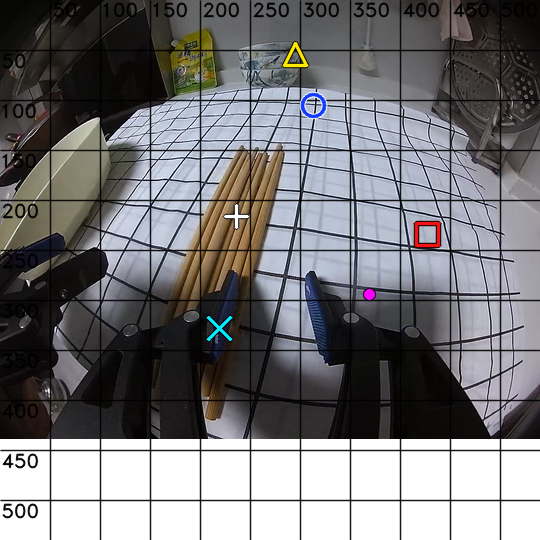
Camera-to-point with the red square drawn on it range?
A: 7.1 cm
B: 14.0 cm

B

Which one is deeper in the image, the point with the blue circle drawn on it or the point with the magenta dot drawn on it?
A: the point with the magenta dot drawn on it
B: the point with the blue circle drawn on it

B

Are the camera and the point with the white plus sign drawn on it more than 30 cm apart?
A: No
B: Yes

A

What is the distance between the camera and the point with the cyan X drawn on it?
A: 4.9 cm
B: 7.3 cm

B

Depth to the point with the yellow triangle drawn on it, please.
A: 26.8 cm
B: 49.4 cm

A

